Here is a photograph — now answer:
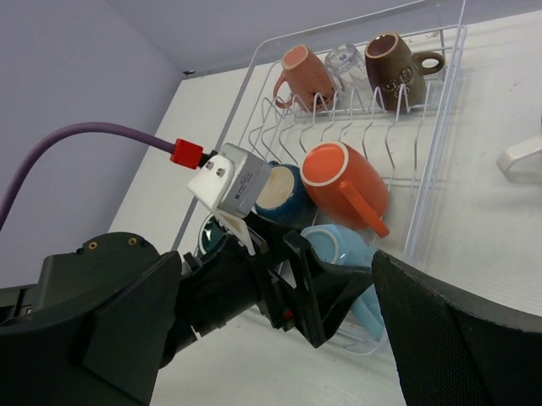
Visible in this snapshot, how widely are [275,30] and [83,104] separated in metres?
0.470

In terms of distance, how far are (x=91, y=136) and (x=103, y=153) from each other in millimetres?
47

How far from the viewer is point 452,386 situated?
0.274ft

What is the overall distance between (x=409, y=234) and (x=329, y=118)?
25.2 centimetres

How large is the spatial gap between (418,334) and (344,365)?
314 millimetres

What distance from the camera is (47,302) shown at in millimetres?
161

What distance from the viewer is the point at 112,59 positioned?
800 millimetres

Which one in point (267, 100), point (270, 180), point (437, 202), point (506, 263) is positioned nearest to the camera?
point (506, 263)

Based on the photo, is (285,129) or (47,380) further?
(285,129)

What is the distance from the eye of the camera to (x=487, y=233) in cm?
35.3

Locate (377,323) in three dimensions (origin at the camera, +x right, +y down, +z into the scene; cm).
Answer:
(9.0, 10.5, 30.1)

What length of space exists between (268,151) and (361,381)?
38.9 cm

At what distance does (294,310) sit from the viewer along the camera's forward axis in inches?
10.20

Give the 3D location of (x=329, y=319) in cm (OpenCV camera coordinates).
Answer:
(4.1, 8.8, 26.2)

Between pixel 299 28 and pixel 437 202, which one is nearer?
pixel 437 202

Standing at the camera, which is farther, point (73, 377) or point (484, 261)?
point (484, 261)

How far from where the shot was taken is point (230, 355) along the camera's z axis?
0.469 metres

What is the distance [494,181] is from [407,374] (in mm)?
339

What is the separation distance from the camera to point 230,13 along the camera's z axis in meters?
0.667

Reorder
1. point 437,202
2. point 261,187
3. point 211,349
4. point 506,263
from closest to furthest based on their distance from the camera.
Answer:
point 261,187 → point 506,263 → point 437,202 → point 211,349

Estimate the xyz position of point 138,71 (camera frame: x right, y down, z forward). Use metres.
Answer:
(-0.359, -0.353, 0.852)

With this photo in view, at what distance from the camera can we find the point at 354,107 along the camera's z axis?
0.524m

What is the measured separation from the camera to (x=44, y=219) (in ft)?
2.386
